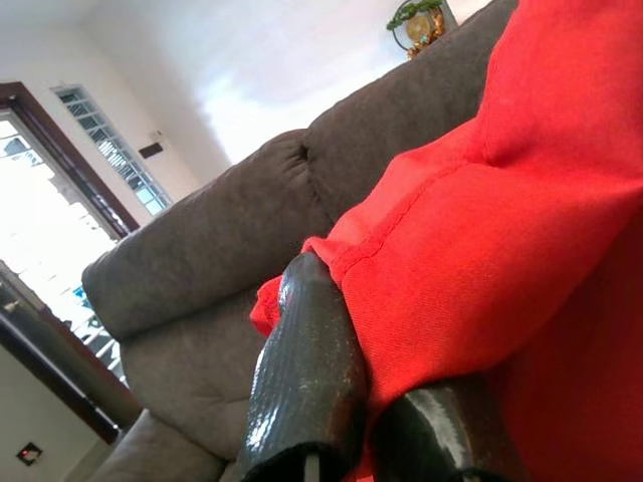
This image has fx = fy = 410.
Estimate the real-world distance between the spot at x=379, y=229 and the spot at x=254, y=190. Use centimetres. Somewhere around 62.5 cm.
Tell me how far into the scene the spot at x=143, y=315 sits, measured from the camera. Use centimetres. Roughly 87.6 cm from the viewpoint.
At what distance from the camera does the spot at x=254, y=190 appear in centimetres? Approximately 67.8 cm.
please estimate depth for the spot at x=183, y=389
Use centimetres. Somewhere near 86.1 cm.
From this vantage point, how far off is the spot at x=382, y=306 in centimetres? 6.1 cm from the camera.
